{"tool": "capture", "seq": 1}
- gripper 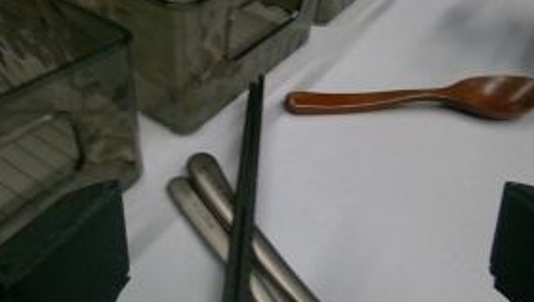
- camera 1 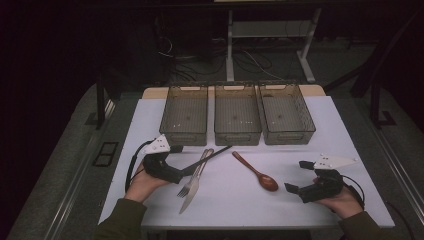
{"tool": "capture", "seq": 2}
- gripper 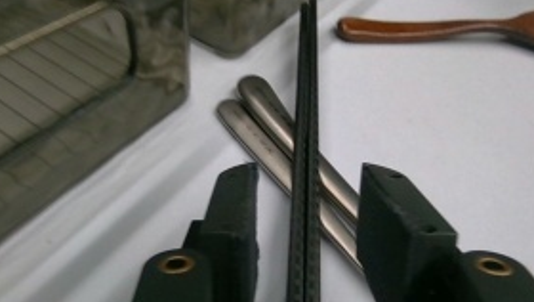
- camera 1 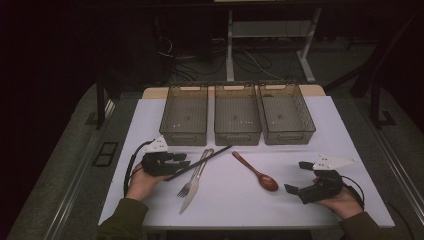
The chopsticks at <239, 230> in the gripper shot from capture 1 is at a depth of 7.2 inches.
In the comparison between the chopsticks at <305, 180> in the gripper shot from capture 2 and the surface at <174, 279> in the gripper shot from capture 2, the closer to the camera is the surface at <174, 279> in the gripper shot from capture 2.
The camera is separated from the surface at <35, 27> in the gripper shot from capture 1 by 7.7 inches.
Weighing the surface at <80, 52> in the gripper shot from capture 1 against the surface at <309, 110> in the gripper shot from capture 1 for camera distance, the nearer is the surface at <80, 52> in the gripper shot from capture 1.
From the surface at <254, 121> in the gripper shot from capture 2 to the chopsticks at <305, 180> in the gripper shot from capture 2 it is 1.7 inches.
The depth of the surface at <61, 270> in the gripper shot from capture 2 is 5.3 inches.
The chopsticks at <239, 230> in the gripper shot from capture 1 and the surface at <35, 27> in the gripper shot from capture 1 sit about 5.3 inches from each other.
